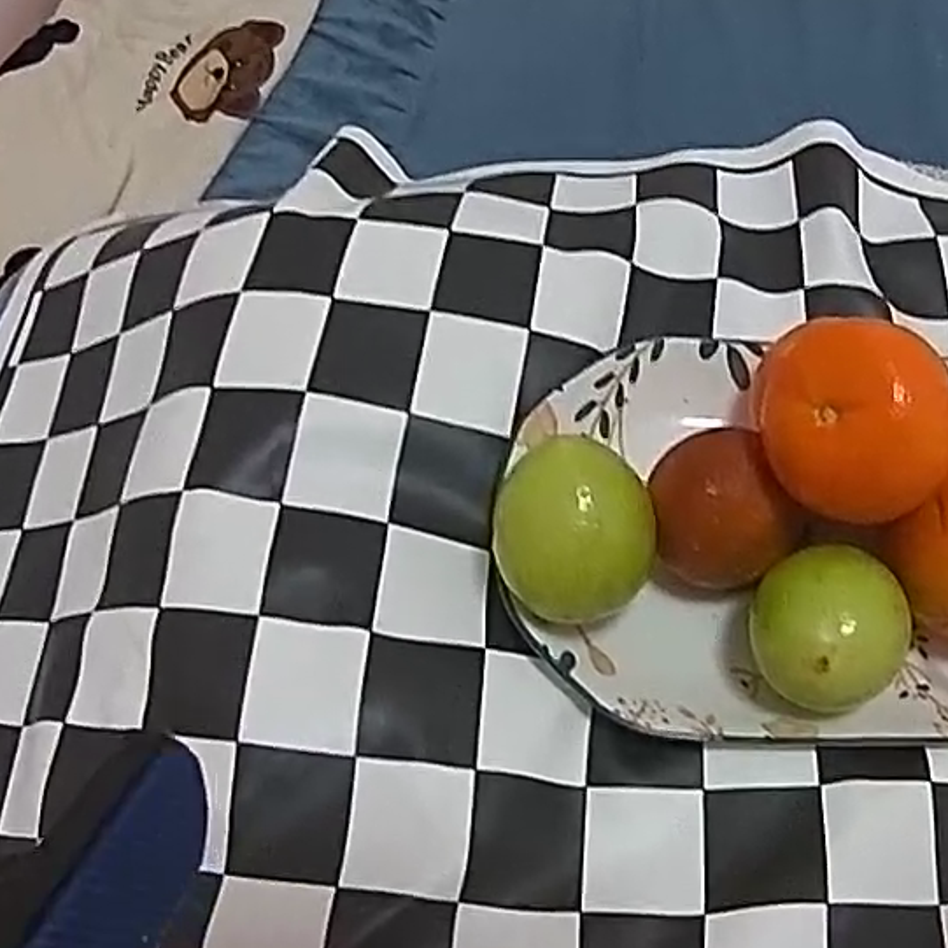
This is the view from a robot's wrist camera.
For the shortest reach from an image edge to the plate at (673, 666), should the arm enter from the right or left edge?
right
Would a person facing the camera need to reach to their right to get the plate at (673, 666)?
no
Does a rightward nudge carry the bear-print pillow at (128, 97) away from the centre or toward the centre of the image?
toward the centre
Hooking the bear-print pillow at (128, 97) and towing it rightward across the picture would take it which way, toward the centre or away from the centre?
toward the centre
